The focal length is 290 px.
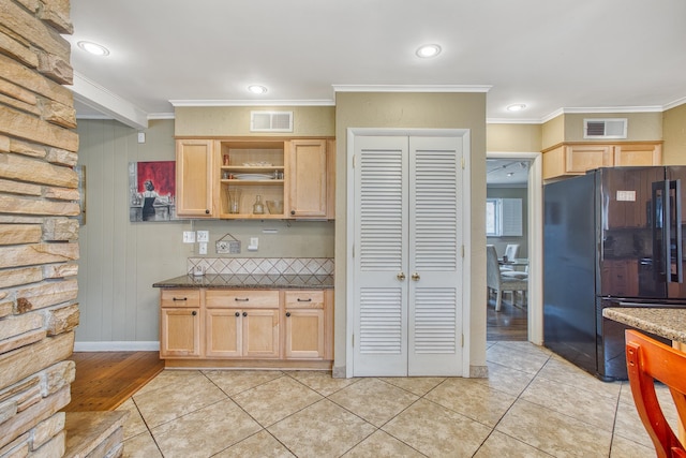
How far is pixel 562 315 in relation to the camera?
2955mm

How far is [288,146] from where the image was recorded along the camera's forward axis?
110 inches

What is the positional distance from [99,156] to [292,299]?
2648mm

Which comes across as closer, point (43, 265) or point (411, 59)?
point (43, 265)

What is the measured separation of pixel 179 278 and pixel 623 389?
13.3 ft

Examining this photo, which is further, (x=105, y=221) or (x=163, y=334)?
(x=105, y=221)

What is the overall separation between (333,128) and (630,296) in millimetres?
2956

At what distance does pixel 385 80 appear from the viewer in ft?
7.88

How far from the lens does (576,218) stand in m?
2.75

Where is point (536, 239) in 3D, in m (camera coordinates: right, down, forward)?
(2.20, 0.12, 3.28)

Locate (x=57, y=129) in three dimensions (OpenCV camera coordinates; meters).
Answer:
(-1.09, -0.38, 1.10)

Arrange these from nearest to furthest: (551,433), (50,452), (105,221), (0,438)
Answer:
(0,438), (50,452), (551,433), (105,221)

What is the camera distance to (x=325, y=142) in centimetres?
277

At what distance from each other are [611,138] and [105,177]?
17.4 ft

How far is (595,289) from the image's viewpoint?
8.29 ft

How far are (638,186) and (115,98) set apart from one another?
4.66 metres

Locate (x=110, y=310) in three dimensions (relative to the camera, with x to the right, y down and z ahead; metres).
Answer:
(-2.50, 0.88, 3.10)

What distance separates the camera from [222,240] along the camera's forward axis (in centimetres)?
311

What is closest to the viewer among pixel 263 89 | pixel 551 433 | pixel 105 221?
pixel 551 433

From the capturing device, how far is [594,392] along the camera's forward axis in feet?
7.60

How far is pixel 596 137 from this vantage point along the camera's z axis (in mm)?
2955

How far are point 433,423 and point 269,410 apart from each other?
3.73 ft

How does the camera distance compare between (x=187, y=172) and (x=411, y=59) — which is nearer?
(x=411, y=59)
